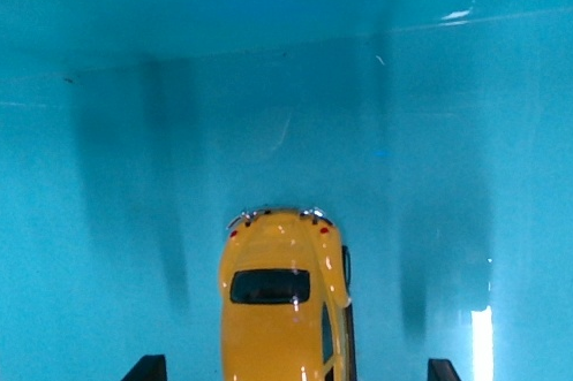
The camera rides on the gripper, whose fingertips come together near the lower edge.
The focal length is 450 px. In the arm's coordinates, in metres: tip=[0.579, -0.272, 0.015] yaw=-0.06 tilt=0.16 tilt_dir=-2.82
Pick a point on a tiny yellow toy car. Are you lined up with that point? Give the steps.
Tiny yellow toy car: pixel (289, 380)
Going straight down, the gripper lands at: (300, 368)
Error right in the image: about 0.001 m
Error up in the image: about 0.007 m (measured in the arm's xy plane; from this camera angle, the point appears below the landing spot)
Image right, in the arm's axes = (cos(yaw), sin(yaw)) = (cos(-0.06), sin(-0.06)) = (0.998, -0.060)
Image up, in the arm's axes = (-sin(yaw), cos(yaw)) = (0.060, 0.998)
Move = error right * image right + error up * image up = 0.001 * (0.998, -0.060) + 0.007 * (0.060, 0.998) = (0.001, 0.007) m
New position = tip + move = (0.579, -0.272) + (0.001, 0.007) = (0.580, -0.265) m
Length of the move = sqrt(0.001^2 + 0.007^2) = 0.007 m
Lined up (within 0.02 m)? 0.007 < 0.02, so yes
